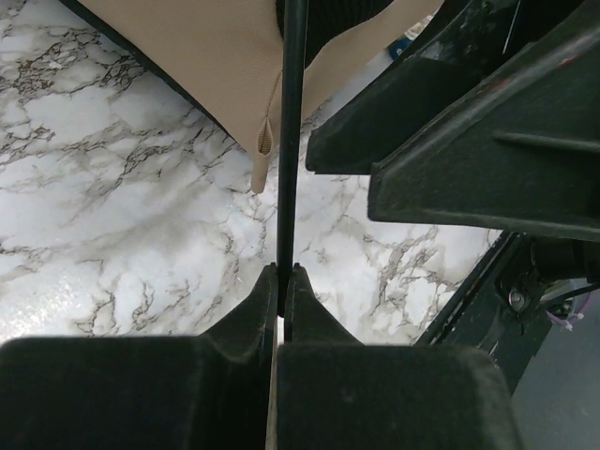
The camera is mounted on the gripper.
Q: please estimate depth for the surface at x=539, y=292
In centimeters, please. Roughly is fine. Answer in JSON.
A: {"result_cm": 50}
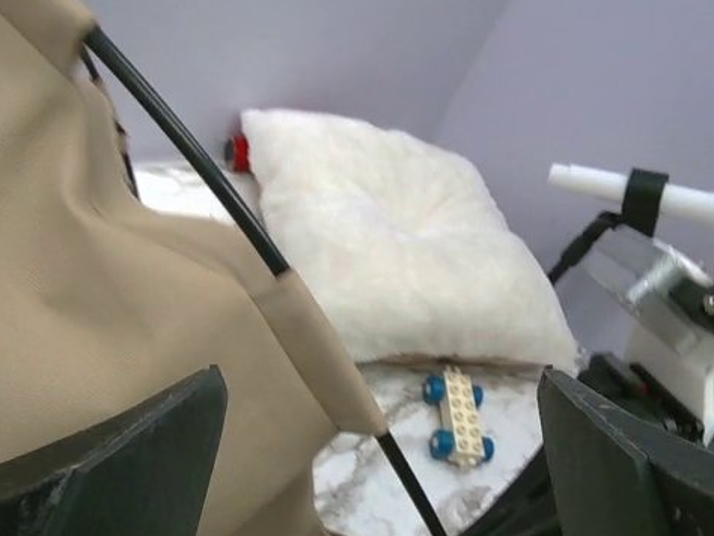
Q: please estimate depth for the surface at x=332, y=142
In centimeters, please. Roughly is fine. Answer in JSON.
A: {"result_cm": 69}
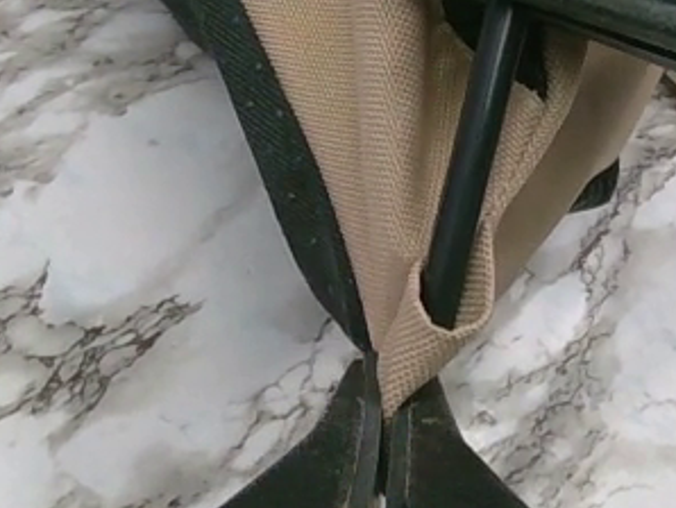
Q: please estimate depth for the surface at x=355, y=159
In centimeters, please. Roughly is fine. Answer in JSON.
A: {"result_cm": 14}
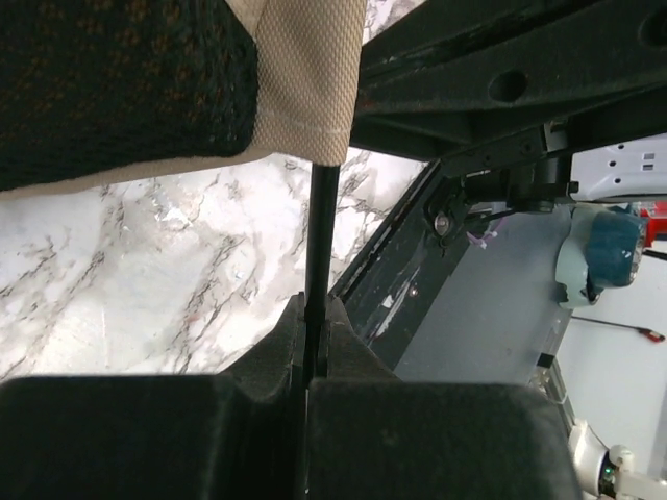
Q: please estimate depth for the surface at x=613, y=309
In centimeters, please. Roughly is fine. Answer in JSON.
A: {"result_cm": 238}
